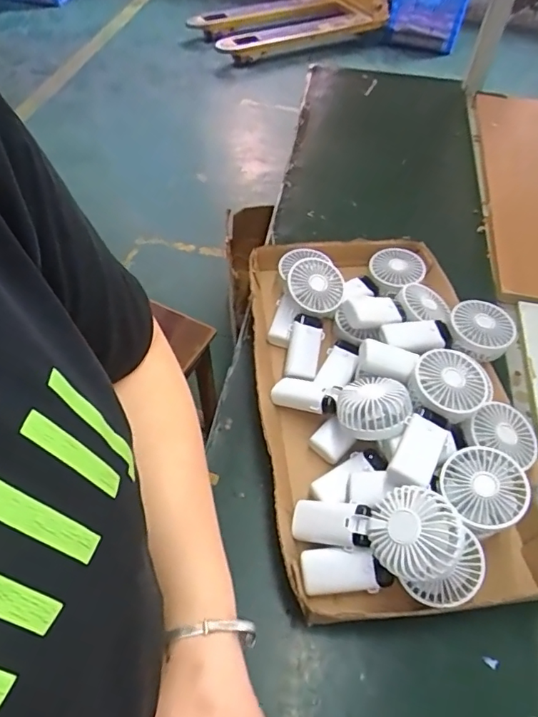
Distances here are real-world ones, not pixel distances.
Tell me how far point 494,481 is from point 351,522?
0.157m

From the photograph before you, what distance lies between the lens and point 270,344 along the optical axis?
746 mm

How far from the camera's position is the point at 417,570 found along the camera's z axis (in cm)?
47.0

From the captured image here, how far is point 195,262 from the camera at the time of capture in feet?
6.135

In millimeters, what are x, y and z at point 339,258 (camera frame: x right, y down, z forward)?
(119, -169, 860)

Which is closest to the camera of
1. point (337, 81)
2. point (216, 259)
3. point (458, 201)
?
point (458, 201)

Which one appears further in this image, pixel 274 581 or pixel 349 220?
pixel 349 220

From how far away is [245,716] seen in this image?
10.71 inches

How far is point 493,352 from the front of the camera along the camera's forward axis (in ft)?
2.242

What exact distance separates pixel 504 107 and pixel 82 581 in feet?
4.469

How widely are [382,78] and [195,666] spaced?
54.47 inches

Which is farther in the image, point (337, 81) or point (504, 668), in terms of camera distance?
point (337, 81)

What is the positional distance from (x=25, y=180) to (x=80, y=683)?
20.1cm

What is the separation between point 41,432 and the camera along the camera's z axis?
0.186m

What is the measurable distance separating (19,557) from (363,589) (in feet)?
1.439

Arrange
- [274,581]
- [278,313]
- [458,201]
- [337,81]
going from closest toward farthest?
[274,581] → [278,313] → [458,201] → [337,81]

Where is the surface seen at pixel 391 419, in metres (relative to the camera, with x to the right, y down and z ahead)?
(0.141, 0.070, 0.587)

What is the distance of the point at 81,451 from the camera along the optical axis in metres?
0.200

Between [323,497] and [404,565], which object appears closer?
[404,565]

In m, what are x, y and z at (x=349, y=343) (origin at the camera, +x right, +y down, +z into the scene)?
(0.115, -0.022, 0.727)

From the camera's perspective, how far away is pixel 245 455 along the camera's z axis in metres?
0.645

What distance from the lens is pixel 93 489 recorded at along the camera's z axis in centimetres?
20.1
